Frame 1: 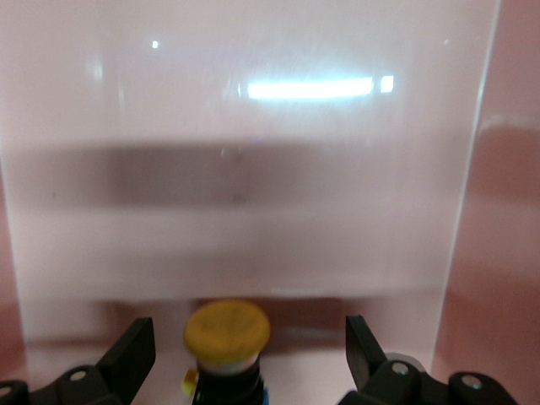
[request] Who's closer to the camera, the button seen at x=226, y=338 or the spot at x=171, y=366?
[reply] the button seen at x=226, y=338
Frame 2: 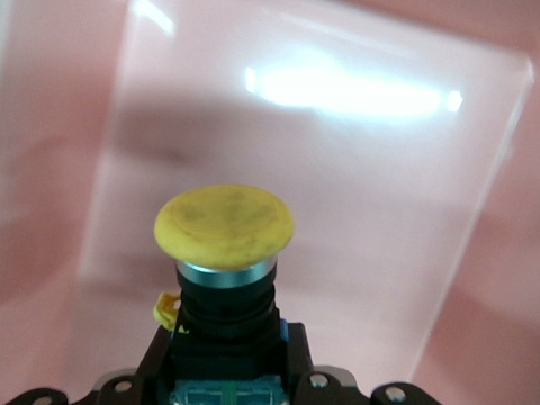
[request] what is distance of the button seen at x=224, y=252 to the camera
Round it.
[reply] 11 cm
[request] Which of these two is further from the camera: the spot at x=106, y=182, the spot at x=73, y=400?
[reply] the spot at x=73, y=400
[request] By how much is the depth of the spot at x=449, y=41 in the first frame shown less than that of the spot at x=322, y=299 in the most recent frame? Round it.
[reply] 13 cm
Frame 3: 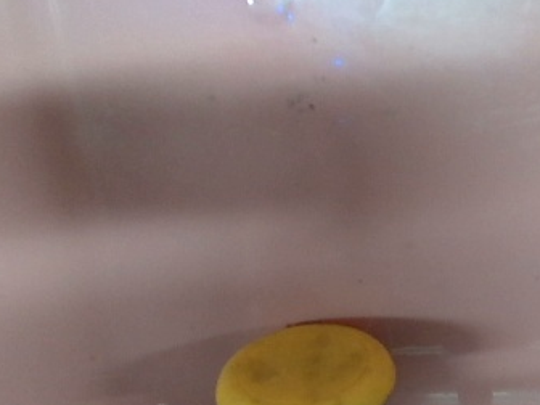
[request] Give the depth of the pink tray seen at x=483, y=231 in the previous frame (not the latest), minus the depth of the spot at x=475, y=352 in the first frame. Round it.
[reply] 10 cm
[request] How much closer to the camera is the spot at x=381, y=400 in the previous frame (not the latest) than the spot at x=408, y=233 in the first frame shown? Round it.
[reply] 5 cm
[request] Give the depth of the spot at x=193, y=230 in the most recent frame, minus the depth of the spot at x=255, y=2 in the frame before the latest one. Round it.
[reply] -7 cm
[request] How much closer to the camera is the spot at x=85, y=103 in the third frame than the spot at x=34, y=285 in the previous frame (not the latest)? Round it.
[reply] 8 cm
